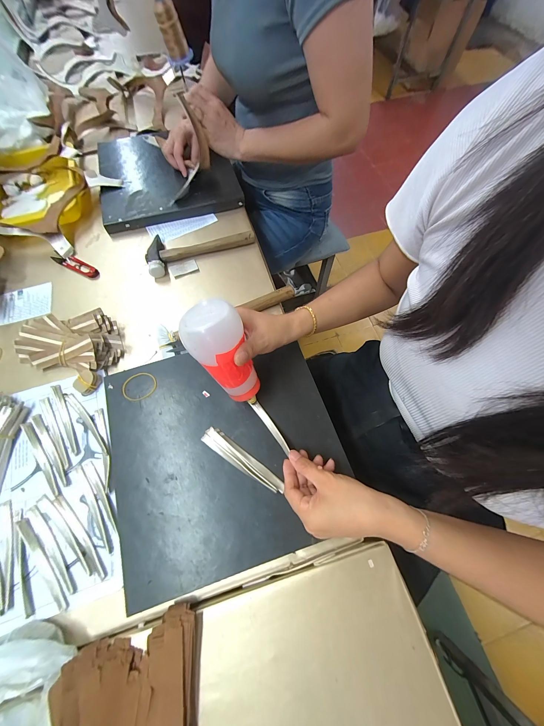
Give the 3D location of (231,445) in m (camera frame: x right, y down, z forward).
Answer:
(-0.056, 0.114, 0.347)

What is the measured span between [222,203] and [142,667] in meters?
0.725

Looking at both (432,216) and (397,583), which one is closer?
(432,216)

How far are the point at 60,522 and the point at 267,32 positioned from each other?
0.779m

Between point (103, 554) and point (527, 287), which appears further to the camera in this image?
point (103, 554)

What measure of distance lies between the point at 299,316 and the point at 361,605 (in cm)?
35.8

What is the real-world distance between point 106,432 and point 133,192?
513 millimetres

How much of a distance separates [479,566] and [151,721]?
0.352 metres

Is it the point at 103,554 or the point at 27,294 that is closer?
the point at 103,554

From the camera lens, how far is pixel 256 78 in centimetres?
45.3

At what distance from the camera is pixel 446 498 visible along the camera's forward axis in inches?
12.52

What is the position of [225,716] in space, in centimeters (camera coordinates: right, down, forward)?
(-4.8, 36.4, 25.8)

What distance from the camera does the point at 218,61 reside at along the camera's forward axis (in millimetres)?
520

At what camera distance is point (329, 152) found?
18.96 inches

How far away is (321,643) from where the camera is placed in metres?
0.281

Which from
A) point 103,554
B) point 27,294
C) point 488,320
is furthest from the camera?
point 27,294

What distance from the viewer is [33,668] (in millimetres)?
248

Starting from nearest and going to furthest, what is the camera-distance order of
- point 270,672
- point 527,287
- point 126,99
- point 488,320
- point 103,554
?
point 527,287
point 488,320
point 270,672
point 103,554
point 126,99

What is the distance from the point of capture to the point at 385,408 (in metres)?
0.386

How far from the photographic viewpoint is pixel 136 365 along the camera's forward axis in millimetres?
426

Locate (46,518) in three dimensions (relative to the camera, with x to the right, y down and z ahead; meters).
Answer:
(-0.296, 0.205, 0.330)

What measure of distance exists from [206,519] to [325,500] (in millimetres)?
158

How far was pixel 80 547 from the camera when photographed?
32.1 cm
